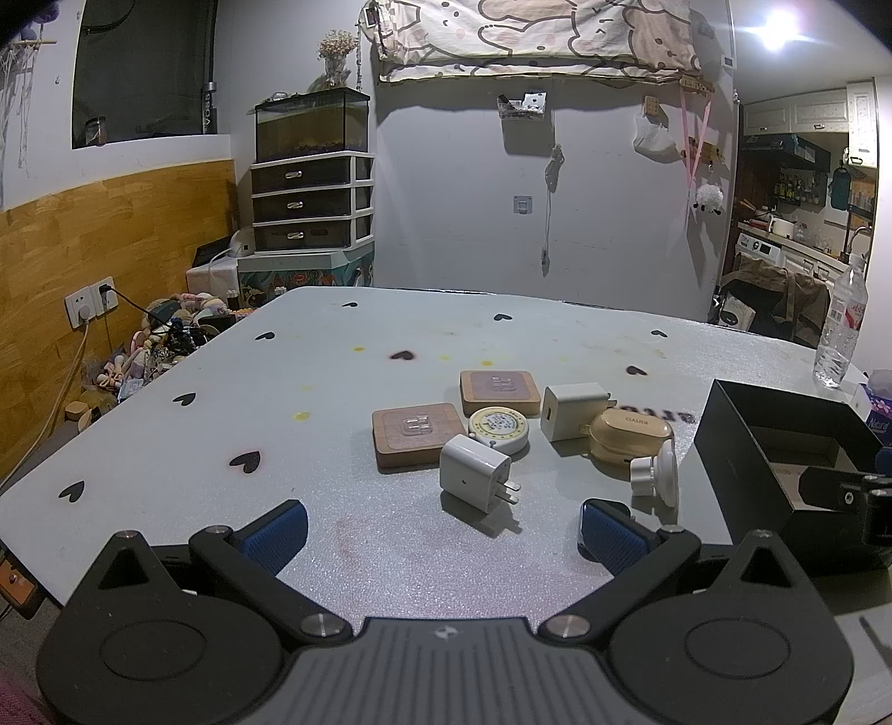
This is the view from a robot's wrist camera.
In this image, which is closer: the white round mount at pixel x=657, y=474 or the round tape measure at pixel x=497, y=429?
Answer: the white round mount
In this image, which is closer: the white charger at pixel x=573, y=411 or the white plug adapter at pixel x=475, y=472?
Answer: the white plug adapter
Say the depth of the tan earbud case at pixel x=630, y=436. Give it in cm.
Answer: 30.6 cm
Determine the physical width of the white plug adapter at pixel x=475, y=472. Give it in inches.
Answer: 2.0 in
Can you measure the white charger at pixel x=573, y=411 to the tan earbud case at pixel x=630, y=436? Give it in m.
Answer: 0.053 m
